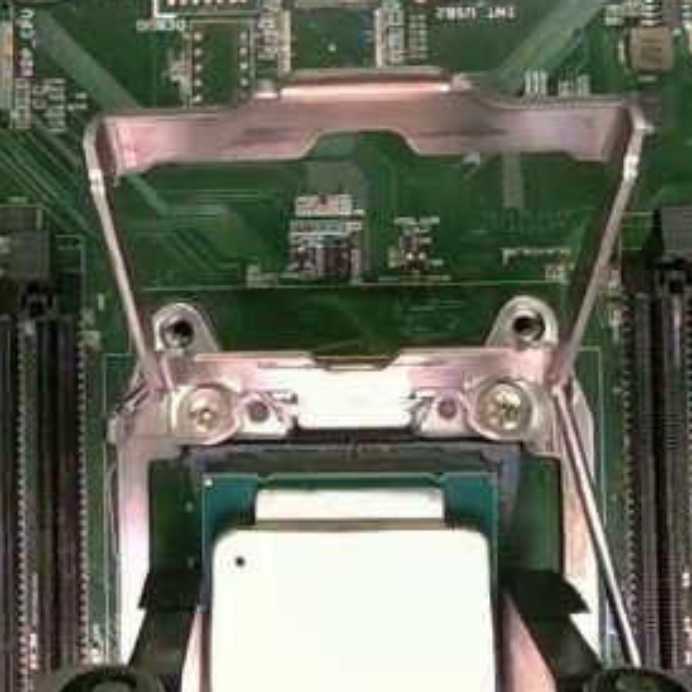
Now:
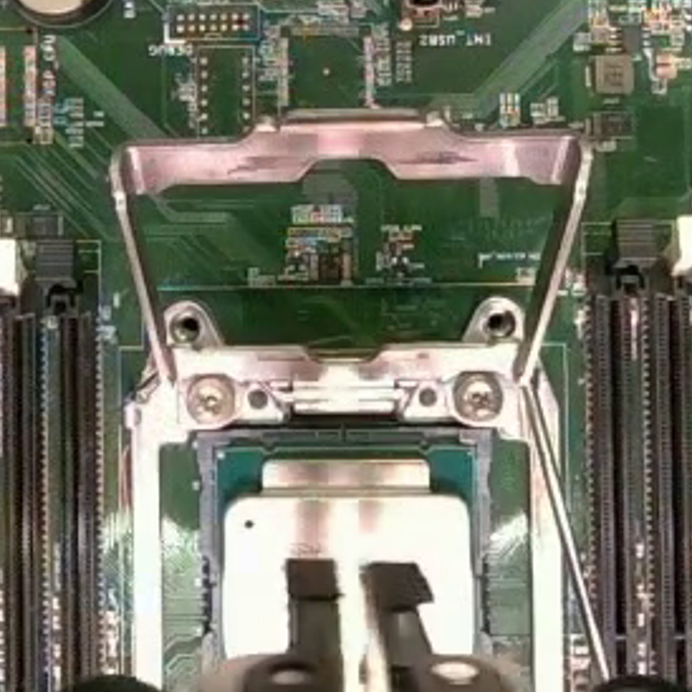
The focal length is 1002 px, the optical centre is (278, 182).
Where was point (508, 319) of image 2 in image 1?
[537, 321]
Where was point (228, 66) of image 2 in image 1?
[224, 43]
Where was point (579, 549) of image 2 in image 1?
[619, 577]
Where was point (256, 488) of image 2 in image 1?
[248, 520]
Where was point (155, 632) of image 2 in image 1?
hidden
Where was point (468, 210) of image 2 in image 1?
[491, 201]
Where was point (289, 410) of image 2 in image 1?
[292, 424]
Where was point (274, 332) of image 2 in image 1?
[275, 336]
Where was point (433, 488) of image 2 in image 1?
[447, 520]
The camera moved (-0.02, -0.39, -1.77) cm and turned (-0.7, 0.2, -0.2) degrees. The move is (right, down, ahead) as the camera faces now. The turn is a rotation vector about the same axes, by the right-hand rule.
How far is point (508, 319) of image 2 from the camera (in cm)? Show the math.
In image 1: (537, 321)
Lens distortion: small
Corrected for the turn = (537, 321) rotated by (0.7, -0.2, 0.2) degrees = (532, 309)
Shift in x = 532 − 508 = 24 px
Pixels from centre = 532 − 278 = 254 px
Depth = (focal length × move right − pixels from centre × move ahead) ÷ shift = (1002 × (-0.02) − 254 × (-1.77)) ÷ 24 = (-20.04 − (-449.58)) ÷ 24 = 429.54 ÷ 24 = 17.9 cm
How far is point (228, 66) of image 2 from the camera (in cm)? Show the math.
In image 1: (224, 43)
Lens distortion: small
Corrected for the turn = (224, 43) rotated by (0.7, -0.2, 0.2) degrees = (221, 30)
Shift in y = 30 − 66 = -36 px
Pixels from centre = 30 − 182 = -152 px
Depth = (focal length × move down − pixels from centre × move ahead) ÷ shift = (1002 × (-0.39) − (-152) × (-1.77)) ÷ (-36) = (-390.78 − 269.04) ÷ (-36) = -659.82 ÷ (-36) = 18.3 cm
